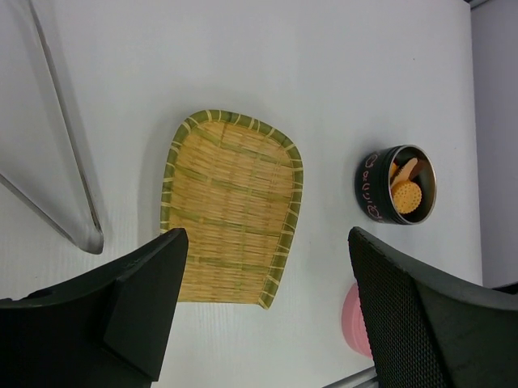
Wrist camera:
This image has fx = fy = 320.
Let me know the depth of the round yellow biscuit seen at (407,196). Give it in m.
0.451 m
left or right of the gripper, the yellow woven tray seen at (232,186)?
Left
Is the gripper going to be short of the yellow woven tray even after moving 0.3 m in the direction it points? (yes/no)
No
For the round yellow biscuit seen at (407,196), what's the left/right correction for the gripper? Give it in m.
Right 0.204 m
